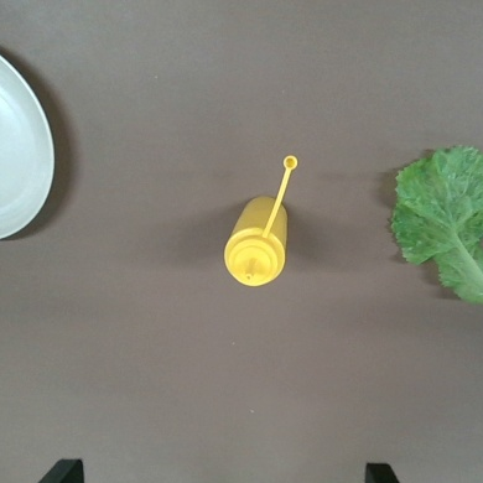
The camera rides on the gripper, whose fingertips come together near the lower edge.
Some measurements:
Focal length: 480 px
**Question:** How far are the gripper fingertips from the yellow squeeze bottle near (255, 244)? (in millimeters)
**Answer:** Approximately 220 mm.

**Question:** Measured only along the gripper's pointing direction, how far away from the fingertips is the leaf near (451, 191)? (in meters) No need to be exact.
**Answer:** 0.31 m ahead.

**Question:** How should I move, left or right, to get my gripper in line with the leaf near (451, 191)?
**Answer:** Should be right.

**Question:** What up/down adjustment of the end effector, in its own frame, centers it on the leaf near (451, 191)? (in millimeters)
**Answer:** Move the gripper 129 mm up.

